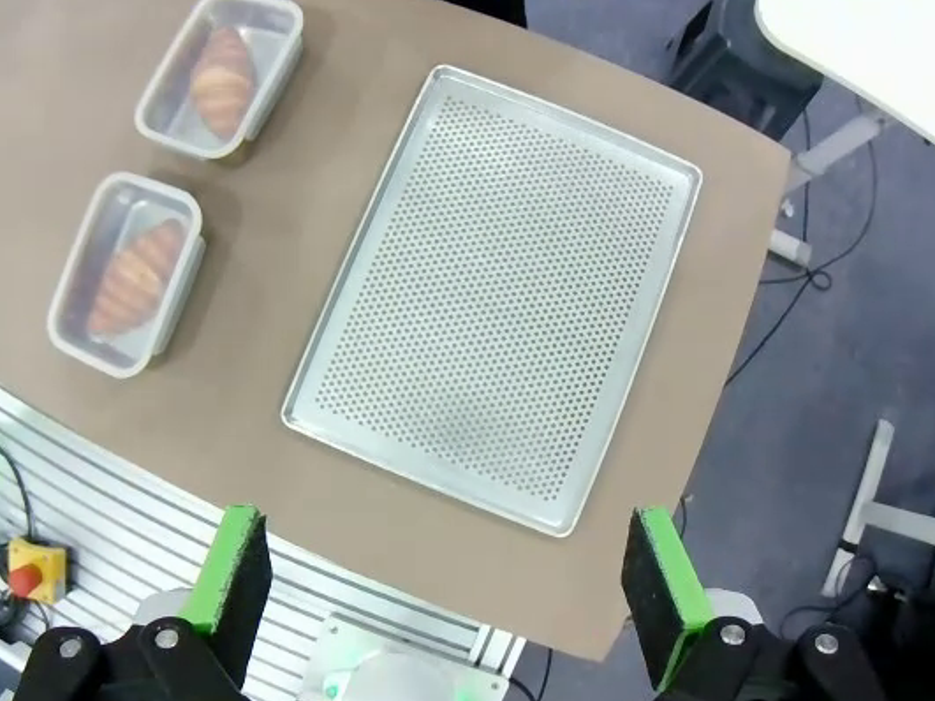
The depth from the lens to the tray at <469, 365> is 0.619 meters.
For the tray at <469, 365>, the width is 0.309 meters.
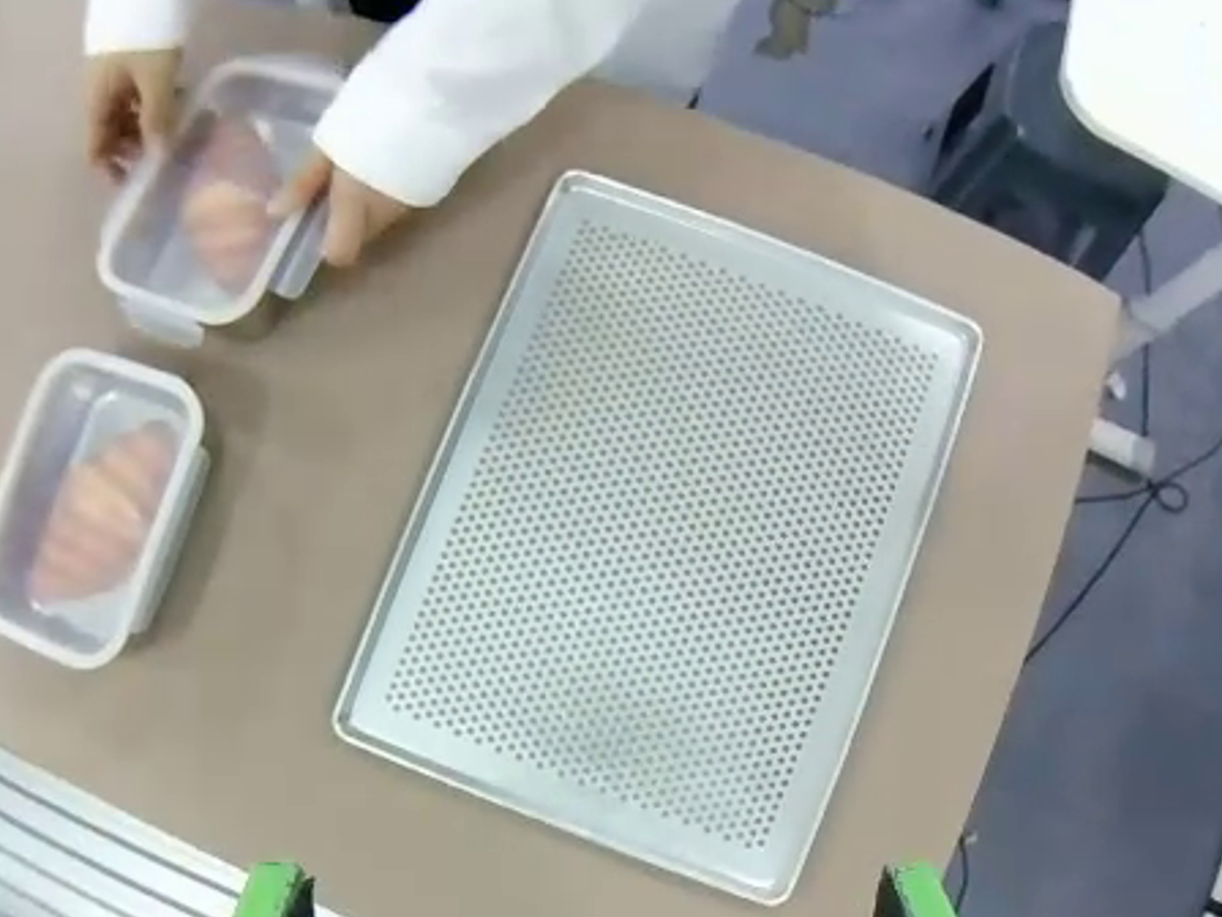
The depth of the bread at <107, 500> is 0.598 meters.
